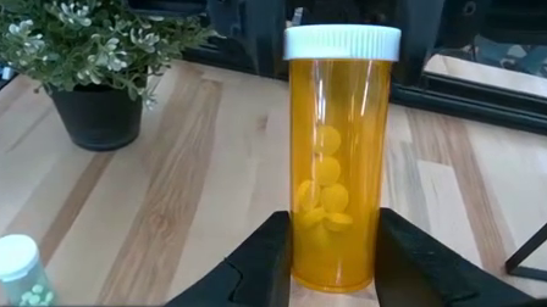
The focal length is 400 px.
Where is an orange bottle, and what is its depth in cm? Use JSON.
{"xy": [340, 158], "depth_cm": 8.9}
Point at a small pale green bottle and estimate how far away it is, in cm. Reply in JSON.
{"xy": [17, 271], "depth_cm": 21.9}
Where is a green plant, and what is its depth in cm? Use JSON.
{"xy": [54, 0], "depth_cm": 25.0}
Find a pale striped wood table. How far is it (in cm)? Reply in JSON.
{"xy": [176, 200], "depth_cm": 34.8}
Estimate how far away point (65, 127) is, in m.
0.36
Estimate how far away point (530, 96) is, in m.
0.57
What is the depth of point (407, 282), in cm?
7.8
